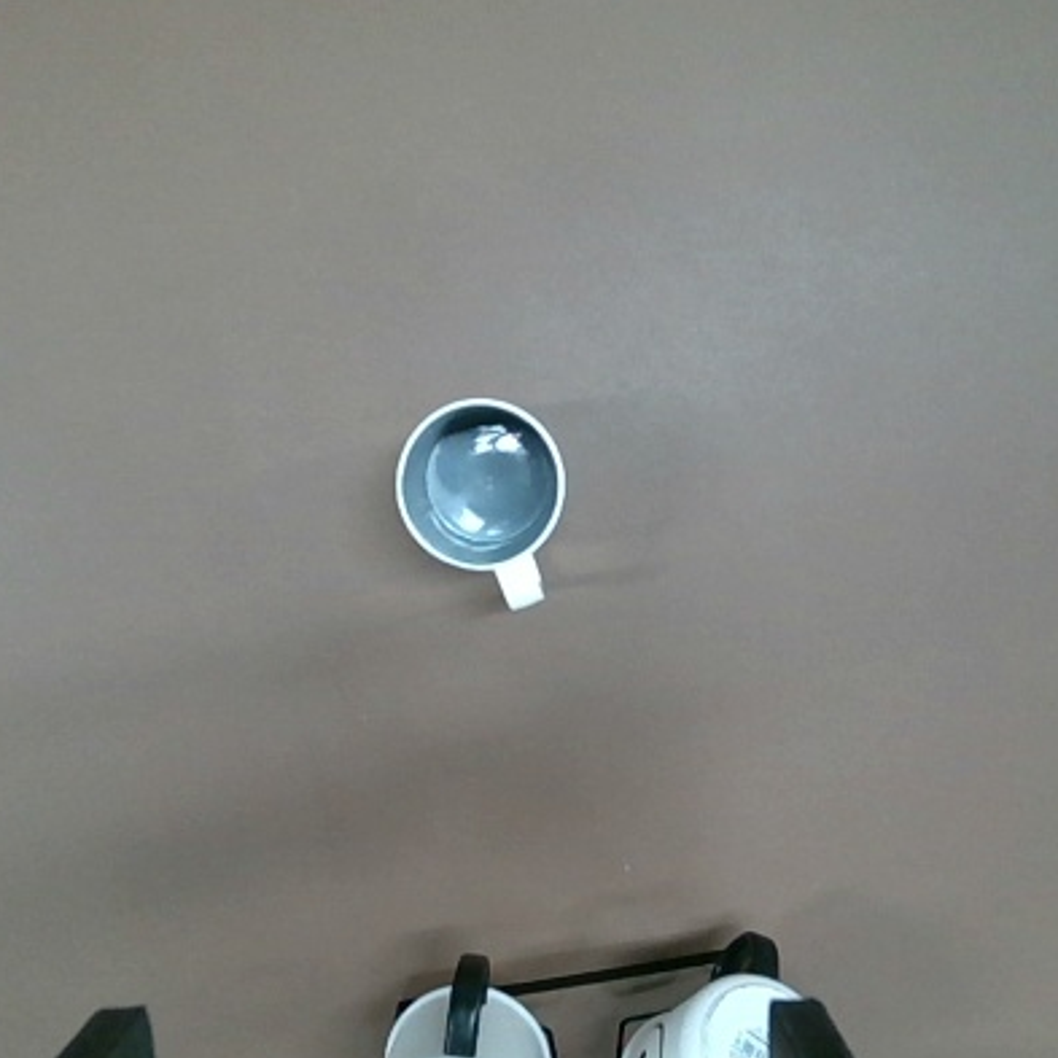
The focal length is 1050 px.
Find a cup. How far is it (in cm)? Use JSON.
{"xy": [480, 483], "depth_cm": 58.5}
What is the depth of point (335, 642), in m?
0.617
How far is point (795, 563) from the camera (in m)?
0.603
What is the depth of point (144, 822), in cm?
64.1
